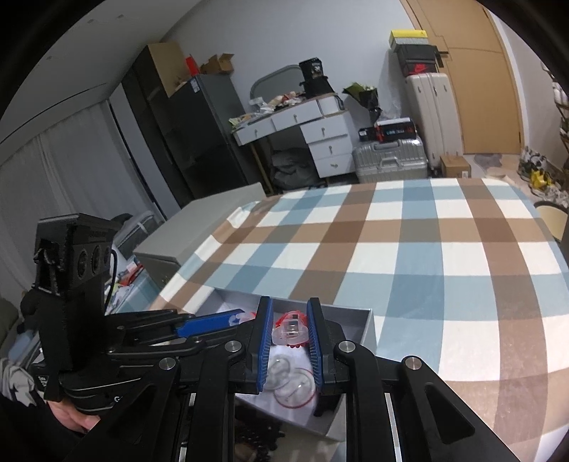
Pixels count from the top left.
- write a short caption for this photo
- a black gripper reaches over an open container on a table with a checked cloth in a lived-in room.
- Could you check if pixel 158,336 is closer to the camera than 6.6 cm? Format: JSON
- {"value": false}
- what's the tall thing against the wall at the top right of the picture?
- a wooden door
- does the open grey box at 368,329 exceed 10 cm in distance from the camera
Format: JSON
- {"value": true}
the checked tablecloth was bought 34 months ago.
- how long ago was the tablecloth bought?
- it was bought 34 months ago.
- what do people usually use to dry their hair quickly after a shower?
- a hair dryer
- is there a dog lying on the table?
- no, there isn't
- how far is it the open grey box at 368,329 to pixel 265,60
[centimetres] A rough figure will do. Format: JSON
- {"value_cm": 235}
